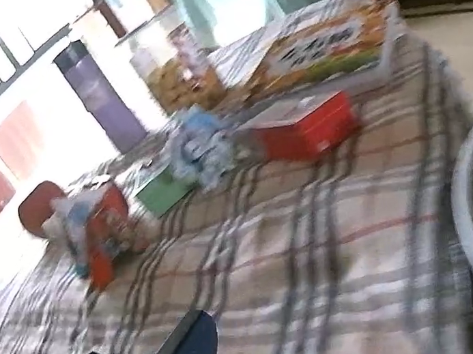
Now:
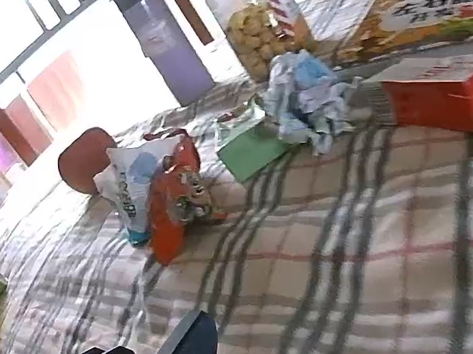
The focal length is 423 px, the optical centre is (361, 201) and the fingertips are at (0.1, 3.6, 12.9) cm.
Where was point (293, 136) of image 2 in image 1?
[186, 179]
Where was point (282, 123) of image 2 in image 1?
[177, 168]
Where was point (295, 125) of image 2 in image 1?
[187, 169]
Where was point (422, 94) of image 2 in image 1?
[276, 134]
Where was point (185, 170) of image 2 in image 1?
[110, 212]
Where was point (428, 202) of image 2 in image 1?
[274, 221]
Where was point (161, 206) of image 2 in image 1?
[94, 244]
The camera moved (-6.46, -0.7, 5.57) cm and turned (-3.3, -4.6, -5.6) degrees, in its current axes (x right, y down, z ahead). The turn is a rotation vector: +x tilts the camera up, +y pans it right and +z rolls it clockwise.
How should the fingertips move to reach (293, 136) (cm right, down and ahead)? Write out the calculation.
In image 1: (186, 179)
Lens distortion: too large to triangulate
Depth ~ 25.9 cm
Right of the camera = (x - centre x) * depth / focal length = (293 - 361) * 25.9 / 423 = -4.2 cm
Down from the camera = (y - centre y) * depth / focal length = (136 - 201) * 25.9 / 423 = -4.0 cm
From the fingertips = (right, down, depth) - fingertips = (-4.2, -4.0, 25.9) - (0.1, 3.6, 12.9) = (-4.3, -7.6, 13.0) cm
Would the fingertips close on that exact spot? no
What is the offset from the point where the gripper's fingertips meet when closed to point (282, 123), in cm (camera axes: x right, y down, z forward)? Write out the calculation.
In image 1: (177, 168)
Lens distortion: too large to triangulate
Depth ~ 26.2 cm
Right of the camera = (x - centre x) * depth / focal length = (282 - 361) * 26.2 / 423 = -4.9 cm
Down from the camera = (y - centre y) * depth / focal length = (123 - 201) * 26.2 / 423 = -4.8 cm
From the fingertips = (right, down, depth) - fingertips = (-4.9, -4.8, 26.2) - (0.1, 3.6, 12.9) = (-5.0, -8.4, 13.3) cm
Would the fingertips close on that exact spot? no
